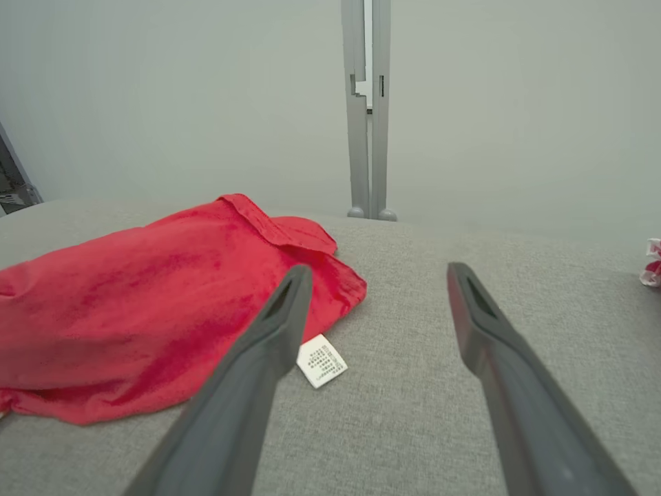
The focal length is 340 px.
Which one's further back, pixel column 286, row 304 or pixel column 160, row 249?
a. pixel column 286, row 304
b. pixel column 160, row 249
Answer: b. pixel column 160, row 249
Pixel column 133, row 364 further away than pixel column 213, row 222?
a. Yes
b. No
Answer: b. No
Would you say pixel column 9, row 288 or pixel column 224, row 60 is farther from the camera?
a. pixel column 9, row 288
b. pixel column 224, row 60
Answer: b. pixel column 224, row 60
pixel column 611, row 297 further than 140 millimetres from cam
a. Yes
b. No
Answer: a. Yes
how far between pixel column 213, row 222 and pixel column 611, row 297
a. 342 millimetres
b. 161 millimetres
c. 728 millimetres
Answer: a. 342 millimetres
